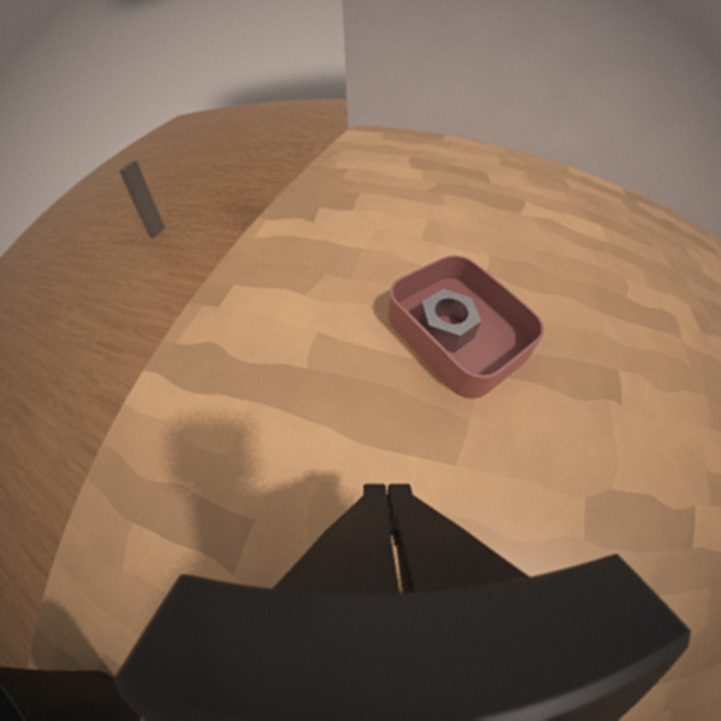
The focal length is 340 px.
In this image, the depth of the nut @ (453, 310) is roughly 9.7 inches.
The depth of the tray @ (493, 334) is 9.6 inches.
Along the camera's viewing axis, the spot at (681, 368) is 8.8 inches out.
Straight-line distance, the nut @ (453, 310) to the tray @ (493, 334): 1.4 inches.
The distance of the spot at (681, 368) from the spot at (170, 207) is about 104.8 inches.
Seen from the camera, of the spot at (258, 291) and the spot at (604, 514) the further one is the spot at (258, 291).
